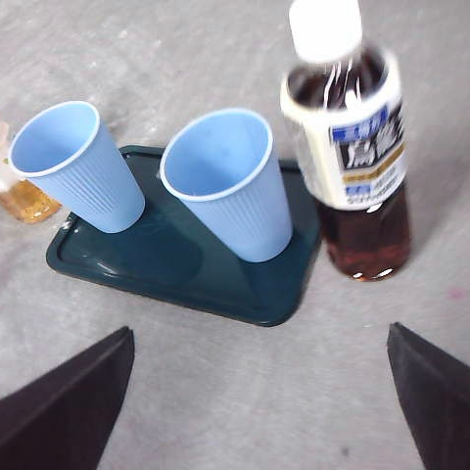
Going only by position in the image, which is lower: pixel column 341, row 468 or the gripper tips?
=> pixel column 341, row 468
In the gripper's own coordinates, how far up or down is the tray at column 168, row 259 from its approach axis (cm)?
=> down by 9.4
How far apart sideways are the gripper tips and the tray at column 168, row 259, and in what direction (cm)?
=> left by 8.3
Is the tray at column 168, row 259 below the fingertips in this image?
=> no
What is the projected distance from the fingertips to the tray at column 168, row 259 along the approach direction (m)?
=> 0.258
